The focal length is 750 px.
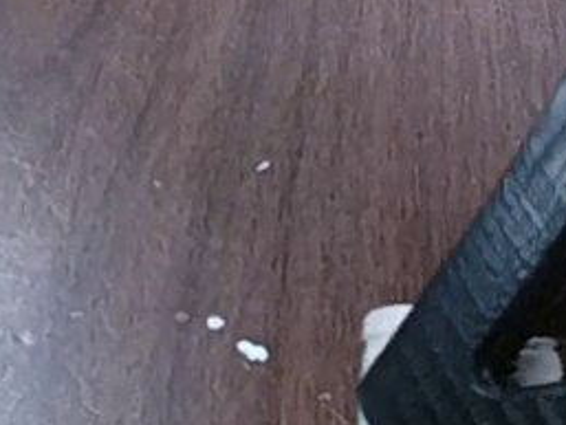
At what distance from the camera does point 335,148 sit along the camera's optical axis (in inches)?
5.09

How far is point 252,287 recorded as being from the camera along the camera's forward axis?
0.380 ft

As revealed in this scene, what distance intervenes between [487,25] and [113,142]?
79 mm

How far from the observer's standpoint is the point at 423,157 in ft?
0.429

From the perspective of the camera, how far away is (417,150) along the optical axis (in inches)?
5.16

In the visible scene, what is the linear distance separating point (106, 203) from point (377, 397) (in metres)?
0.057

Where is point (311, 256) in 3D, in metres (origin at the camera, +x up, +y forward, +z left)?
(-0.007, 0.120, -0.005)

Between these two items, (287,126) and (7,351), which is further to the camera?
(287,126)

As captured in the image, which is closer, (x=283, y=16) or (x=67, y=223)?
(x=67, y=223)

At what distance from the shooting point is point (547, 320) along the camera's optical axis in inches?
4.67

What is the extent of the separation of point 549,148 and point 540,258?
1.2 cm

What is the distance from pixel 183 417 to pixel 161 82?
0.059 metres

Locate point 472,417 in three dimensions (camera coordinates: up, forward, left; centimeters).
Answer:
(-2.3, 7.9, -2.1)

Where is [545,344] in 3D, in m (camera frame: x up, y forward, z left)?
(-0.022, 0.116, -0.043)

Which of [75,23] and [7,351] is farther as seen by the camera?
[75,23]

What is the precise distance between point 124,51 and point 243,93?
0.078 feet

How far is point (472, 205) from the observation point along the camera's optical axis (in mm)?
128

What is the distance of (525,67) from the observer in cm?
14.4

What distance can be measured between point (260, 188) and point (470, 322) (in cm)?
5.3

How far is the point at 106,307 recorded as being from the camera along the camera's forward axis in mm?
112

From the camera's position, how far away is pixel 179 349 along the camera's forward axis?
0.110 meters
